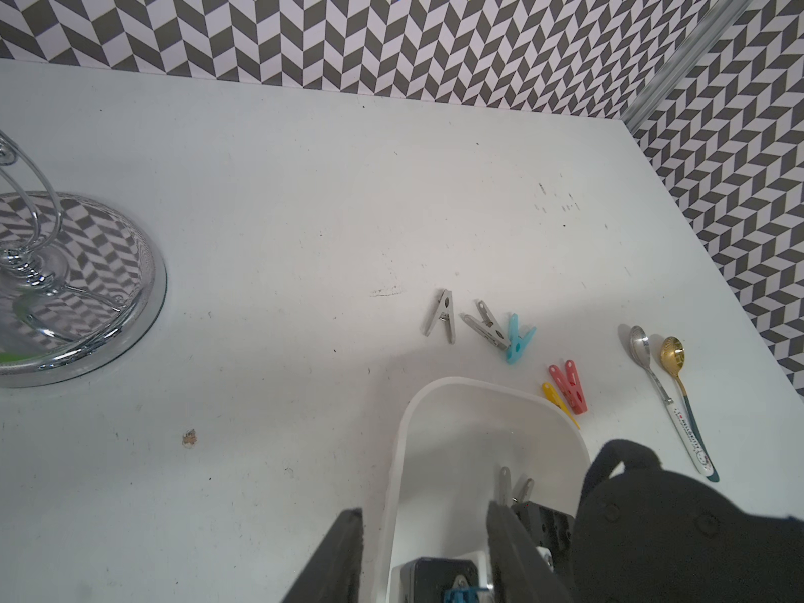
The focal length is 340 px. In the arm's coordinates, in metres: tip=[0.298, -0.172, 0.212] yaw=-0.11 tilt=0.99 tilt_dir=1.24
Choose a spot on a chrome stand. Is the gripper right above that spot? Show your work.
Chrome stand: at (33, 275)
Going straight down, the gripper lands at: (327, 514)
Gap right in the picture ≈ -0.227 m
Gap up in the picture ≈ 0.144 m
Picture right, in the arm's axes = (cos(yaw), sin(yaw)) = (cos(-0.11), sin(-0.11)) = (0.994, -0.110)
Picture up, in the arm's axes = (-sin(yaw), cos(yaw)) = (0.110, 0.994)
Move = gap right * picture right + gap up * picture up = -0.227 * (0.994, -0.110) + 0.144 * (0.110, 0.994) = (-0.210, 0.168) m
Target = tip + move = (0.298, -0.172) + (-0.210, 0.168) = (0.088, -0.004) m
Length of the move = sqrt((-0.210)^2 + 0.168^2) = 0.269 m
Lined up (within 0.02 m)? 0.269 >= 0.02, so no
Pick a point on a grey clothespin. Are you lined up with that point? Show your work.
Grey clothespin: at (445, 306)
Going straight down, the gripper lands at: (327, 514)
Gap right in the picture ≈ 0.110 m
Gap up in the picture ≈ 0.190 m
Picture right, in the arm's axes = (cos(yaw), sin(yaw)) = (cos(-0.11), sin(-0.11)) = (0.994, -0.110)
Picture up, in the arm's axes = (-sin(yaw), cos(yaw)) = (0.110, 0.994)
Move = gap right * picture right + gap up * picture up = 0.110 * (0.994, -0.110) + 0.190 * (0.110, 0.994) = (0.130, 0.177) m
Target = tip + move = (0.298, -0.172) + (0.130, 0.177) = (0.428, 0.005) m
Length of the move = sqrt(0.130^2 + 0.177^2) = 0.220 m
Lined up (within 0.02 m)? 0.220 >= 0.02, so no
